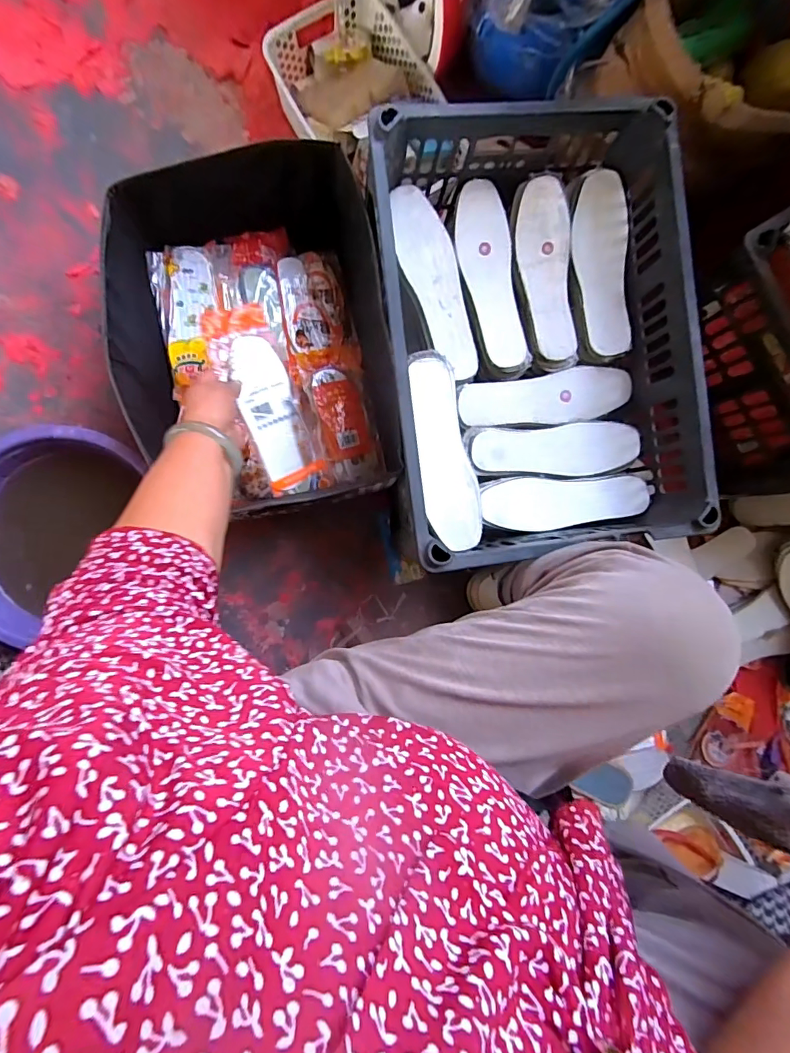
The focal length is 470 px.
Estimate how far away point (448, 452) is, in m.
0.543
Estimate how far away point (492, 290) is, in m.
0.596
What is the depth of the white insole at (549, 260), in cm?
61.0
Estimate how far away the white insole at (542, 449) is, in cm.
61.6
